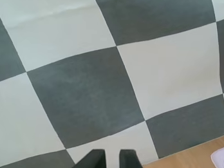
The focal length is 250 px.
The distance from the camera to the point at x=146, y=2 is 355 millimeters.
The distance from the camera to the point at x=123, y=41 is 391 millimeters.
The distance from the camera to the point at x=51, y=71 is 417 millimeters.
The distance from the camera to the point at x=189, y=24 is 366 millimeters.
